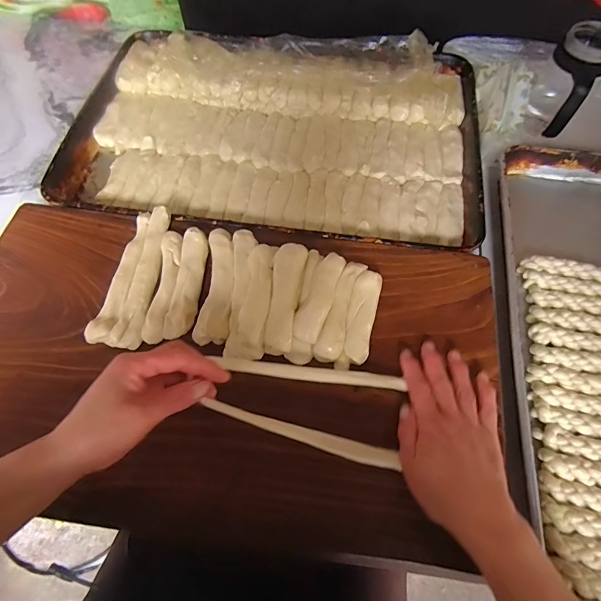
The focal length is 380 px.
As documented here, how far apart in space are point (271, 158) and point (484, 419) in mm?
454

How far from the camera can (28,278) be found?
0.46 meters

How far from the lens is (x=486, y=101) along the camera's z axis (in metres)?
0.58

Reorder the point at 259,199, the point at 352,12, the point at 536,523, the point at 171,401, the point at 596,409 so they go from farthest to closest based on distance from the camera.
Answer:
the point at 352,12 > the point at 259,199 > the point at 596,409 > the point at 536,523 > the point at 171,401

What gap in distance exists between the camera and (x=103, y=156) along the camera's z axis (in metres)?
0.61

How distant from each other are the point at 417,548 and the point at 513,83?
63.8cm

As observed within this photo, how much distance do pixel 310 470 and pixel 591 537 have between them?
0.893ft

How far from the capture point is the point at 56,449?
281 millimetres

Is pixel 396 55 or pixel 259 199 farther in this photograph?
pixel 396 55

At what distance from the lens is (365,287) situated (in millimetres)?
431

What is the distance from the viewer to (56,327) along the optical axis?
43.2 cm

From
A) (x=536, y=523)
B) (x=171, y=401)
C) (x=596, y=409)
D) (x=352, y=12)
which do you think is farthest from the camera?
(x=352, y=12)

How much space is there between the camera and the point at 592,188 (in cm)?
58.5

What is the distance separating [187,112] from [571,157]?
0.59 meters

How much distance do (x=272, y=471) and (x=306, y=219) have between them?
0.32 metres

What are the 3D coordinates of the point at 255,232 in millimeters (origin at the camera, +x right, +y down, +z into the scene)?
(-56, -85, 477)

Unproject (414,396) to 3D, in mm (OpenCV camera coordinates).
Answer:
(109, 92, 367)

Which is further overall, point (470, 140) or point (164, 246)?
point (470, 140)

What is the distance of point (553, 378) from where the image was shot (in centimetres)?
42.7

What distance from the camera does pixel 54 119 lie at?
2.146 ft

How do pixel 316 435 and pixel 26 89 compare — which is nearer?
pixel 316 435

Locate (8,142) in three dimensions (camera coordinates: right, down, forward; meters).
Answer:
(-0.477, -0.258, 0.627)

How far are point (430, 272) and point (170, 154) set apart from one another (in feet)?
1.41
